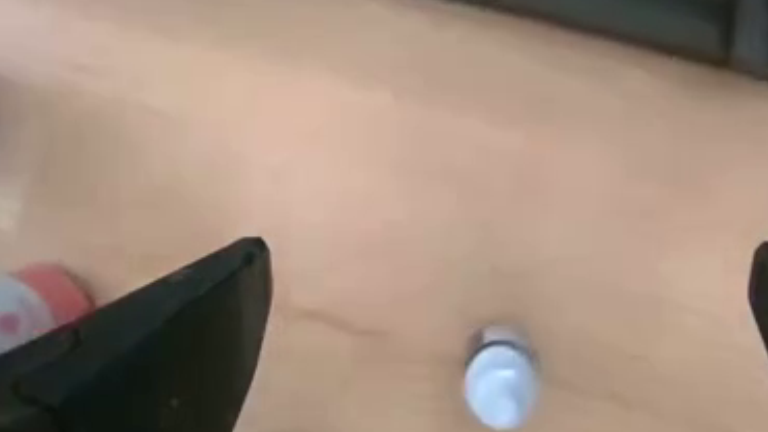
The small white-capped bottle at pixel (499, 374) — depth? Close to 14.9 centimetres.
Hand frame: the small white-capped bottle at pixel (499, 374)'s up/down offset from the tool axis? I'd say 3.9 centimetres down.
